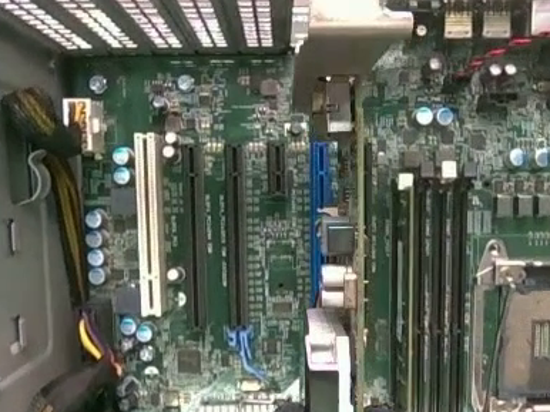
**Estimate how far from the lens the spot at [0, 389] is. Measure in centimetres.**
20.7

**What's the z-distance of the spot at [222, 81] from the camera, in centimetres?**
27.9

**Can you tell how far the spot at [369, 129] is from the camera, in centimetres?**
27.7

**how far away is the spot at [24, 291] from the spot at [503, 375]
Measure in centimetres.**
23.1

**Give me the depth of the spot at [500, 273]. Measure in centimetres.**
27.3

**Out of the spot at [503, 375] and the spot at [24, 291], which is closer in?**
spot at [24, 291]

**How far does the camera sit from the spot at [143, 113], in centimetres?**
28.0

